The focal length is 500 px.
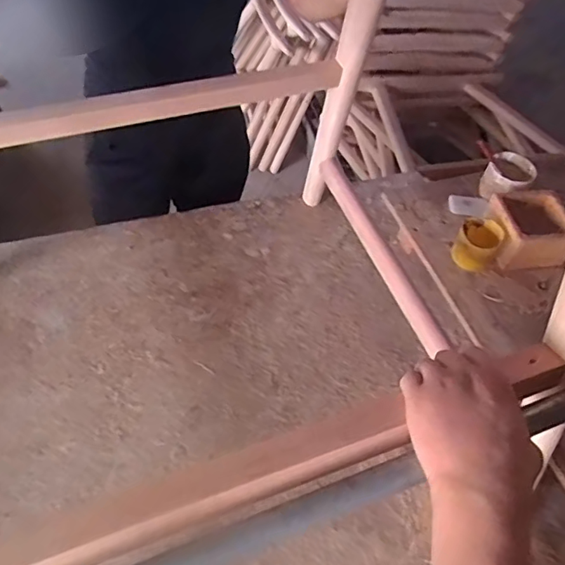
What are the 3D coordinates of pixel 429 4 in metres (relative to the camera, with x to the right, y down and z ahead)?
(0.567, -1.074, 1.884)

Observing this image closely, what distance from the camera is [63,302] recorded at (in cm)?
86.9

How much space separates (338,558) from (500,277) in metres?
0.533

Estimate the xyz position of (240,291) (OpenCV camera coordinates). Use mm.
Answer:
(-75, 16, 901)

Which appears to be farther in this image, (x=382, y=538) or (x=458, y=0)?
(x=458, y=0)

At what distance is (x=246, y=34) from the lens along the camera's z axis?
206.2 cm

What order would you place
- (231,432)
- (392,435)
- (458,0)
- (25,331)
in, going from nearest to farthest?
(392,435) < (231,432) < (25,331) < (458,0)

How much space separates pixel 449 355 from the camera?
44.1cm

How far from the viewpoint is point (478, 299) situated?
846mm

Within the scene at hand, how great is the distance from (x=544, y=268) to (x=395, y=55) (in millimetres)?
1552

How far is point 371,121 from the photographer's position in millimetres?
1833

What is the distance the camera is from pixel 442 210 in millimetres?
985

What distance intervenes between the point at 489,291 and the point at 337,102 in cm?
41.3

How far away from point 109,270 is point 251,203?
0.313 meters

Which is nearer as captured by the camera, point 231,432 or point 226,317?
point 231,432

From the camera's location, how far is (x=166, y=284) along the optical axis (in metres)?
0.899

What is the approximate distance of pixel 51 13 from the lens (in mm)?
1978

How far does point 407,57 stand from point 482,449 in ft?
6.966

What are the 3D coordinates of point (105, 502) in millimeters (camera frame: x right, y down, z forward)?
(-241, 298, 682)

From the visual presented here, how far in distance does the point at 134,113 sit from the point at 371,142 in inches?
52.93

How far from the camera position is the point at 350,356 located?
2.717 feet

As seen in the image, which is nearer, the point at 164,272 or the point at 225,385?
the point at 225,385

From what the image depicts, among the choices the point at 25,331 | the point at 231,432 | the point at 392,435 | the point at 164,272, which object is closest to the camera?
the point at 392,435
